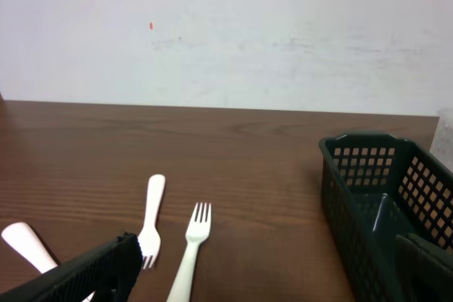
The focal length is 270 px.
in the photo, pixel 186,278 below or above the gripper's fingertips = below
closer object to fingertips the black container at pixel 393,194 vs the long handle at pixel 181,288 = long handle
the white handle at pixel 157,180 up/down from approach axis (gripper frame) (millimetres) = down by 132
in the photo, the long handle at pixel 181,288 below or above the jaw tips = below
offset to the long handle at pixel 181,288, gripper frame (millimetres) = left by 75 / down by 149 / forward by 96
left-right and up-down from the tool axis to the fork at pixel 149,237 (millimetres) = left by 124 / down by 142
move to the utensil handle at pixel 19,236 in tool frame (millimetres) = left by 262 / down by 136 / forward by 148
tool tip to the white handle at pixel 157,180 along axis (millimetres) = 253
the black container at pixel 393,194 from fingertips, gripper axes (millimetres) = right by 176 / down by 142 / forward by 235
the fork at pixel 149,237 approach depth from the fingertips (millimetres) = 152
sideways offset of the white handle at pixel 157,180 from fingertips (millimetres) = left by 150
